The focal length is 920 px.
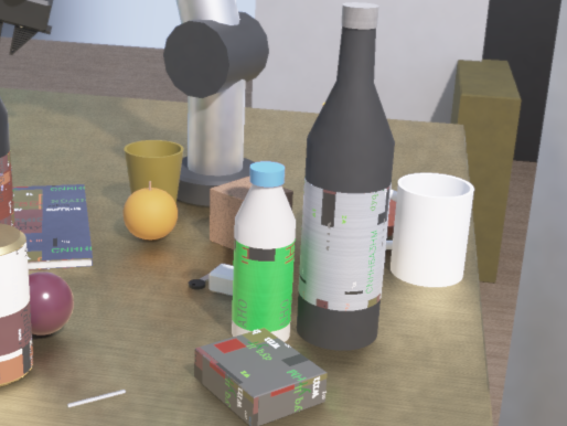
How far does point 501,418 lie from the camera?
173.9cm

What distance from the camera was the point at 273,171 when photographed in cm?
78.7

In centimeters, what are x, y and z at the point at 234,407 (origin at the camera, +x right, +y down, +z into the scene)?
(-3.9, 15.4, 72.9)

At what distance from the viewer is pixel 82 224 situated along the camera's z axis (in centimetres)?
105.4

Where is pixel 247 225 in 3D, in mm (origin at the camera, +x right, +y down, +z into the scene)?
(-31, 11, 795)

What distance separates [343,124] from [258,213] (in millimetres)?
106

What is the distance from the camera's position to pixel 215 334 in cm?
84.8

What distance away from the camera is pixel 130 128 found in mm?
1466

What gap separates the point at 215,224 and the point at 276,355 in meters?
0.306

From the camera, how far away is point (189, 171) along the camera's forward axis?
1.171m

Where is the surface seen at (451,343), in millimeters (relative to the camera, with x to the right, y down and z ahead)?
(154, 120, 854)

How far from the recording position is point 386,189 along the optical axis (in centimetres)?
79.5

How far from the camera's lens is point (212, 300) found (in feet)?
2.994

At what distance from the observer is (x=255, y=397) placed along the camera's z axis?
0.703m
